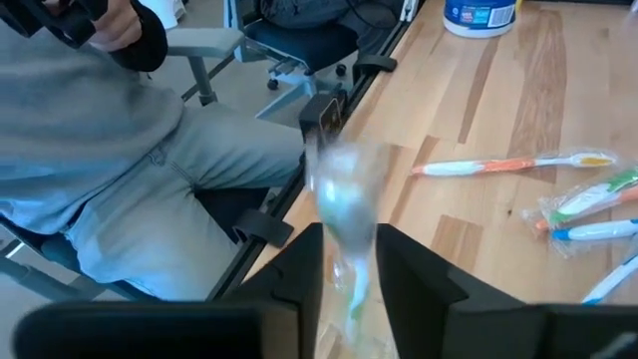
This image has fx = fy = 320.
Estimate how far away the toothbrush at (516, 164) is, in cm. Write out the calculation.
True span ≈ 19.9 cm
Endpoints: (412, 171), (615, 158)
Span in pixels = √((615 − 412)² + (171 − 158)²) = 203 px
Distance = focal length × true span / span in pixels = 320 × 19.9 / 203 = 31.4 cm
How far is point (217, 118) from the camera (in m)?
0.774
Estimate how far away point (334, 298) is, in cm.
27.1
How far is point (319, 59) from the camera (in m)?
1.251
